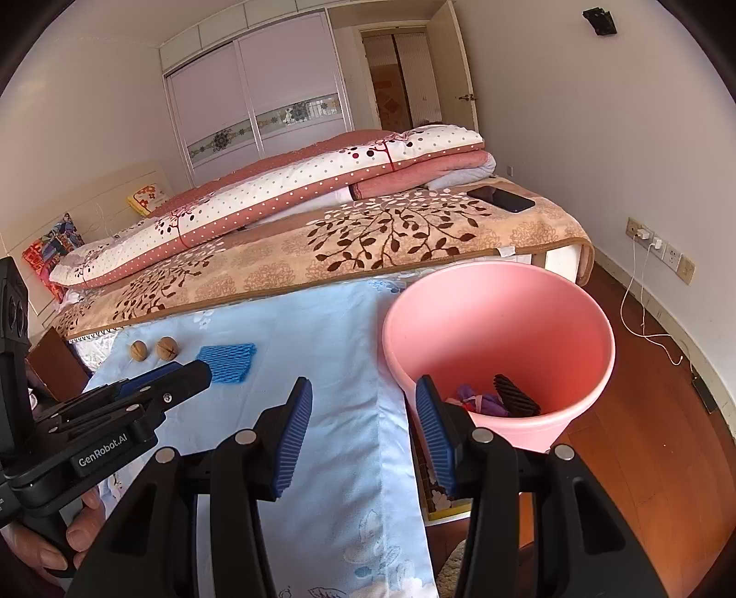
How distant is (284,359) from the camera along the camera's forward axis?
0.997 feet

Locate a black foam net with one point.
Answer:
[515, 396]

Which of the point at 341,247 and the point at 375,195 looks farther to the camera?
the point at 375,195

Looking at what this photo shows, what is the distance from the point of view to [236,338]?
13.91 inches

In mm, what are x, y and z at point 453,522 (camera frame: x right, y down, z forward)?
(187, 446, 461)

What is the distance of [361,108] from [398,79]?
856 mm

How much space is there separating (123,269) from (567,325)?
1169 mm

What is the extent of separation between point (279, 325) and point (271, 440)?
0.949 ft

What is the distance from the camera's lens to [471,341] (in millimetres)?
353

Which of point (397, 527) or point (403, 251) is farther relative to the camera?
point (403, 251)

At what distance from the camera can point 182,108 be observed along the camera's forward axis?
1848 mm

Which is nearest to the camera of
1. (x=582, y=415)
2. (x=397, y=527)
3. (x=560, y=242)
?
(x=397, y=527)

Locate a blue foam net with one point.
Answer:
(227, 362)

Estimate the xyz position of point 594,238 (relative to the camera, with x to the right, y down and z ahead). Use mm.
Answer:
(1210, -393, 1101)

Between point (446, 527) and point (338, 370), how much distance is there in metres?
0.480

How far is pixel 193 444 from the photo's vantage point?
225mm

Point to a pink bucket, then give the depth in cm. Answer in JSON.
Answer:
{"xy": [506, 336], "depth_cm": 33.8}

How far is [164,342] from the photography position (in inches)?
12.96

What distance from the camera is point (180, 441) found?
22.7 centimetres

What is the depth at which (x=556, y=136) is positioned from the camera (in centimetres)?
112.6
